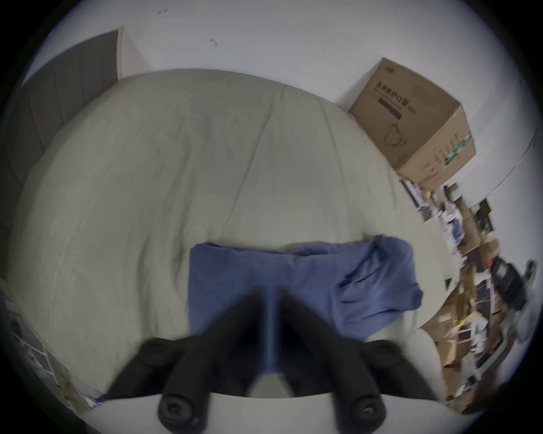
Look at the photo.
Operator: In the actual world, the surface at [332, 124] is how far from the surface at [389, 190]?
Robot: About 339 mm.
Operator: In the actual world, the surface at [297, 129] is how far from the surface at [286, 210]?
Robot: About 296 mm.
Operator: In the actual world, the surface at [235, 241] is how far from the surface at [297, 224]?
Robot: About 101 mm.
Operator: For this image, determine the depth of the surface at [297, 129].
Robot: About 416 mm.
